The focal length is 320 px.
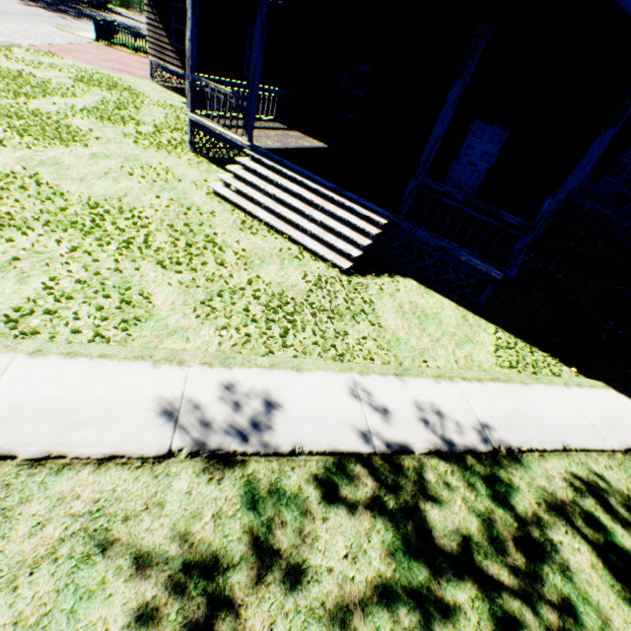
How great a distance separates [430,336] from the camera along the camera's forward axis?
5949 mm

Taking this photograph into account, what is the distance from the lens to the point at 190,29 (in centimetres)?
848

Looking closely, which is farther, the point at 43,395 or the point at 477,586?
the point at 43,395

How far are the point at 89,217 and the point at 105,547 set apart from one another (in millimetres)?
5743

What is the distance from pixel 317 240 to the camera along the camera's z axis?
782cm

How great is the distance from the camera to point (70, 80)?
13.1 metres

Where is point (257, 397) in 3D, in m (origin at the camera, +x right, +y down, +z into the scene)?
(-0.71, 1.01, 3.86)

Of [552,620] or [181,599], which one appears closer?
[181,599]

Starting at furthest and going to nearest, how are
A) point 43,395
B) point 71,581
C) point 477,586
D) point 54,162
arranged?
point 54,162, point 43,395, point 477,586, point 71,581

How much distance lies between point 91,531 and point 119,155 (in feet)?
30.6

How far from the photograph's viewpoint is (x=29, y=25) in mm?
20703

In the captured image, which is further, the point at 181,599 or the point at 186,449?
the point at 186,449

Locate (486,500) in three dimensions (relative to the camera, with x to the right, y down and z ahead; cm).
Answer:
(196, 212, 362)

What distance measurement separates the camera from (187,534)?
267 cm

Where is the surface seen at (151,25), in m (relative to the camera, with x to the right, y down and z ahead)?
(-8.16, -14.44, 15.69)

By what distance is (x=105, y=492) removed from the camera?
2744mm

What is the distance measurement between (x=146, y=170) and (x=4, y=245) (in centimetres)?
447

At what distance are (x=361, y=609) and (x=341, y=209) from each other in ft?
23.3

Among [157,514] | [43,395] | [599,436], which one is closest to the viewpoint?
[157,514]

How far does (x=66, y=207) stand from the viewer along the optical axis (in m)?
5.95

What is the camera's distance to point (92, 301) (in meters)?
4.46

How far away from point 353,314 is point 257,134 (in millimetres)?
7827

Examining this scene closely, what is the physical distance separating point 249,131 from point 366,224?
4445 mm
